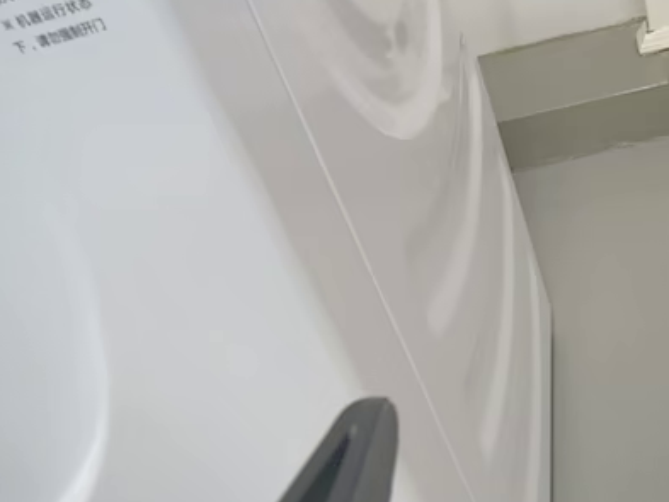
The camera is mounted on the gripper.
how far is the surface at 567,5 from the surface at 198,307 in real life
(in cm) The real-world distance between the surface at 198,307 and the surface at 567,5 is approximately 93.9 centimetres.
I want to know how far the surface at 567,5 is from the camera. (in cm) Measured from the camera, the surface at 567,5 is 110.6 centimetres away.
Which of these two is further from the camera: the surface at 462,339, the surface at 256,235? Of the surface at 462,339 and the surface at 256,235, the one farther from the camera is the surface at 462,339.
